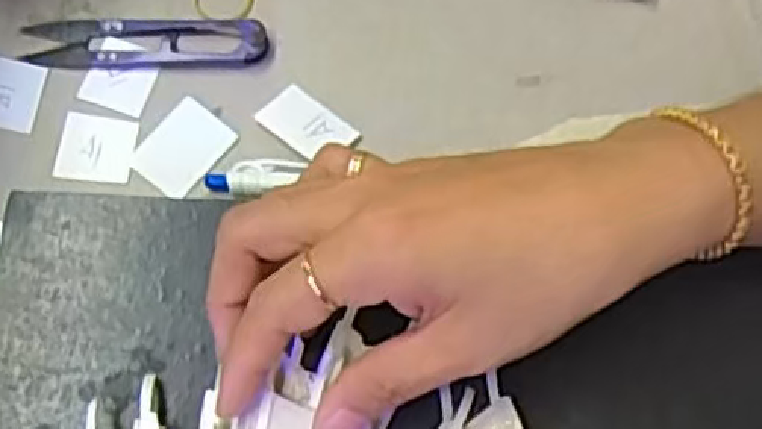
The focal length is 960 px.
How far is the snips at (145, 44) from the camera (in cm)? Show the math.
Endpoints: (21, 55), (270, 52)
Actual size ≈ 10.2 cm
Size in pixels = √((270 − 21)² + (55 − 52)²) = 249 px
Depth = focal length × actual size / size in pixels = 960 × 10.2 / 249 = 39.3 cm
